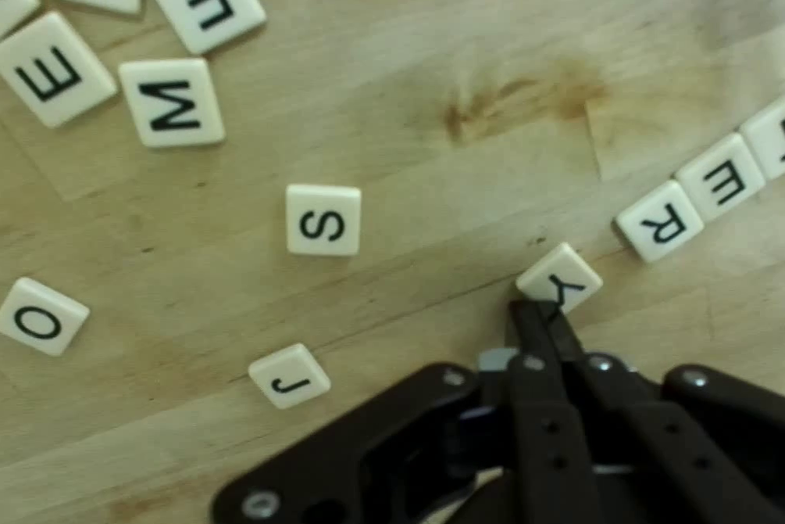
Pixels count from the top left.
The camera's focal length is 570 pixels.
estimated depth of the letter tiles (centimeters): 14.9
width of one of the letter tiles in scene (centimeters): 1.9
